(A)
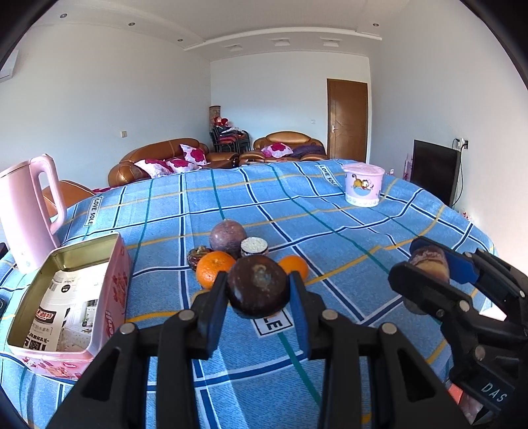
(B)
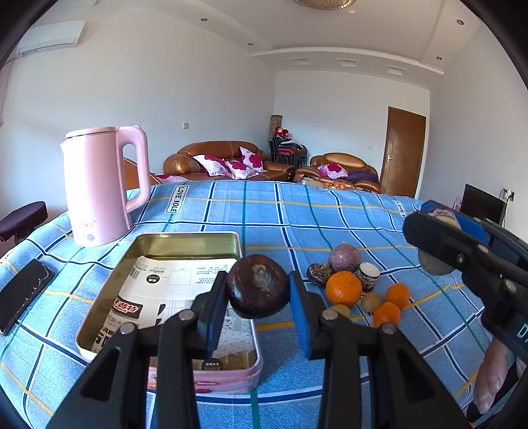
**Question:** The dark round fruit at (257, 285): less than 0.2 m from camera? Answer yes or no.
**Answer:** yes

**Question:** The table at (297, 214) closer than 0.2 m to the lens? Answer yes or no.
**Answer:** no

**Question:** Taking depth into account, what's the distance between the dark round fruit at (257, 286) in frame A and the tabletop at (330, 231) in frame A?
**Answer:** ~0.24 m

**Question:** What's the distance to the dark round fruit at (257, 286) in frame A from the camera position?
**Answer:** ~0.10 m

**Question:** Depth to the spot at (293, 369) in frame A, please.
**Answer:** ~0.13 m

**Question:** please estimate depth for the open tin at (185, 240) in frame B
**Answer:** ~0.28 m

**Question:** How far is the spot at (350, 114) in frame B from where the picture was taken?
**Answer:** ~3.47 m

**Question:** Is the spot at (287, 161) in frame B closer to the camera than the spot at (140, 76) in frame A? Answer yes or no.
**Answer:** no

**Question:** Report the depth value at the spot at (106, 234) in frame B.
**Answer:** ~0.30 m

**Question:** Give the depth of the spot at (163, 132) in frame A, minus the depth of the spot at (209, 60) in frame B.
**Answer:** 0.52 m

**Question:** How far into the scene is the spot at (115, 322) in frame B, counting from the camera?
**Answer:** ~0.15 m

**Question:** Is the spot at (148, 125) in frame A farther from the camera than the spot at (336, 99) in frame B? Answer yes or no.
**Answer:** no

